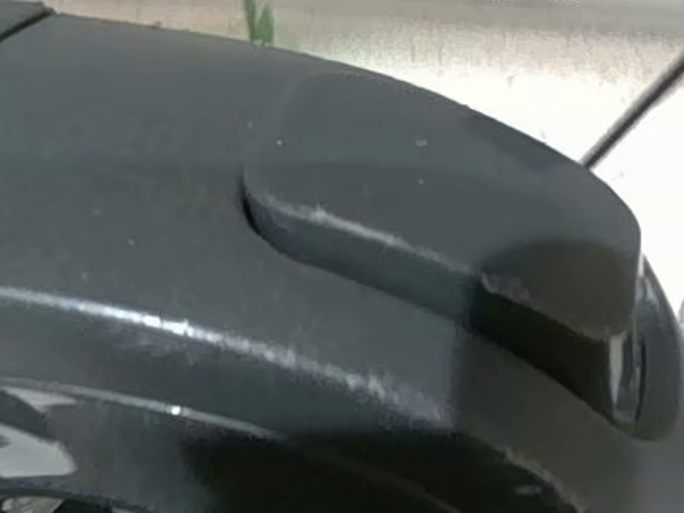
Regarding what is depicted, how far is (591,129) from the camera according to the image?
0.504 metres

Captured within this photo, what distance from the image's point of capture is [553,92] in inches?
20.05

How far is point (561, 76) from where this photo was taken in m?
0.507

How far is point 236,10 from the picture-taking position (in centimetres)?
52.5

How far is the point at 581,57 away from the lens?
502 millimetres

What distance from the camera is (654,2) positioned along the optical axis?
0.480 metres

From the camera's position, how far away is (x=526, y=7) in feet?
1.622
